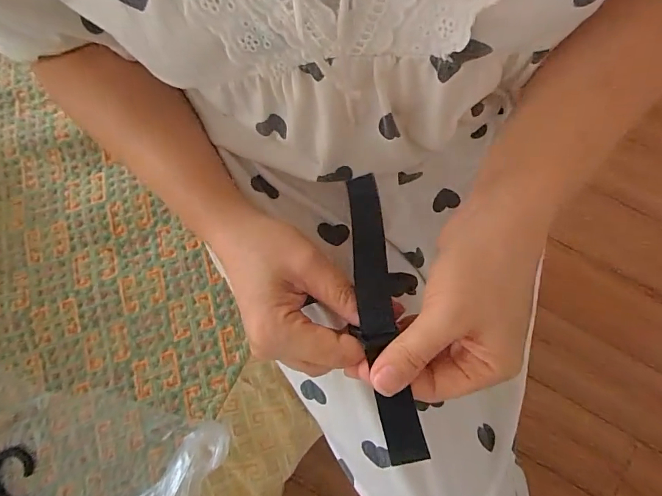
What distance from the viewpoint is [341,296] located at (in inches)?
9.12

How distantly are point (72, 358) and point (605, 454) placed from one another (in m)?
1.11

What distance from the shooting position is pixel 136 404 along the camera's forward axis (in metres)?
0.41

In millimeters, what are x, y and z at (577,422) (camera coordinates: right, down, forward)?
(604, 428, 1007)

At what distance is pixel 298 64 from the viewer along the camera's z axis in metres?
0.22

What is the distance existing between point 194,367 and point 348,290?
10.18 inches

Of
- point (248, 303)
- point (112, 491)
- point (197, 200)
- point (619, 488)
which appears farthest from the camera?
point (619, 488)

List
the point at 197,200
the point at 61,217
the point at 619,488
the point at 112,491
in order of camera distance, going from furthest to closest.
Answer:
the point at 619,488, the point at 61,217, the point at 112,491, the point at 197,200

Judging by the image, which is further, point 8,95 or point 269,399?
point 8,95

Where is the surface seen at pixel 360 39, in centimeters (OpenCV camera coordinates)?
(1.4, -10.2, 20.1)

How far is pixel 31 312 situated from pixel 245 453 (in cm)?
26.5

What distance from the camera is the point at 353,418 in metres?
0.30

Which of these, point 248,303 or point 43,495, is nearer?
point 248,303

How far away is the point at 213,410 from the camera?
1.348ft

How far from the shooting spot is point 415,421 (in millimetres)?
209

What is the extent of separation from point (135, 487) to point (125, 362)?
0.12m

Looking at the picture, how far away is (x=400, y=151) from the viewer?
10.76 inches

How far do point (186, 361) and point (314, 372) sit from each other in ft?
0.67

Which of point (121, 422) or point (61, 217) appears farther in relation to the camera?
point (61, 217)

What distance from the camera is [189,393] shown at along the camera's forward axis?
414mm

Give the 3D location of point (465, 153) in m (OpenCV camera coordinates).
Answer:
(0.093, -0.066, 0.285)

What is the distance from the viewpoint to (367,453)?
30.6cm

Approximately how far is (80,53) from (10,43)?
0.04m
